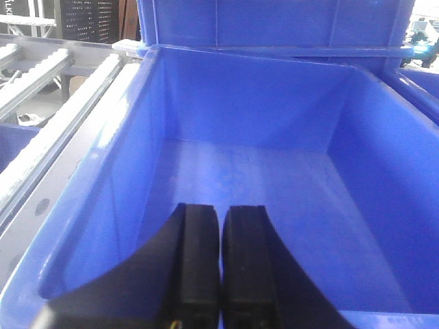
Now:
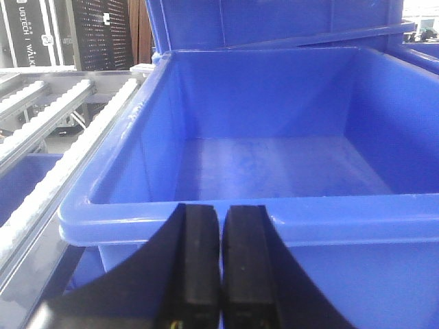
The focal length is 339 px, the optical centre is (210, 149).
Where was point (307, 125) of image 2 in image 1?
[291, 138]
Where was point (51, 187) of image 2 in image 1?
[11, 181]
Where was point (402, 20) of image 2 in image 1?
[403, 43]
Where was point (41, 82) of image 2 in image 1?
[14, 46]
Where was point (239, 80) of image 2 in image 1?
[228, 85]
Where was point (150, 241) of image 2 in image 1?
on the gripper
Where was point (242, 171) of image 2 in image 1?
[219, 185]
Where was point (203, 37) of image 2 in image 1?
[194, 33]
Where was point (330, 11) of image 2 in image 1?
[331, 24]
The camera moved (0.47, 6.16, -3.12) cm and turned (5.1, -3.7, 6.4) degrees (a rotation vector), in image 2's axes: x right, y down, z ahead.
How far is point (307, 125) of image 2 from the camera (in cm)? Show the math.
Same point in image 1: (291, 138)
Lens distortion: small
Corrected for the turn = (291, 138) rotated by (-5.1, 3.7, -6.4) degrees = (314, 158)
Parallax in y = 158 - 125 = 33 px
Pixels from centre = 158 - 149 = 9 px
Depth = (focal length * move down - pixels from centre * move ahead) / parallax = (339 * 6.16 - 9 * (-3.12)) / 33 = (2088.24 - (-28.08)) / 33 = 2116.32 / 33 = 64.1 cm
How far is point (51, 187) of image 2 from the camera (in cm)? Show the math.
Same point in image 1: (11, 181)
Lens distortion: small
Corrected for the turn = (11, 181) rotated by (-5.1, 3.7, -6.4) degrees = (43, 231)
Parallax in y = 231 - 187 = 44 px
Pixels from centre = 231 - 149 = 82 px
Depth = (focal length * move down - pixels from centre * move ahead) / parallax = (339 * 6.16 - 82 * (-3.12)) / 44 = (2088.24 - (-255.84)) / 44 = 2344.08 / 44 = 53.3 cm
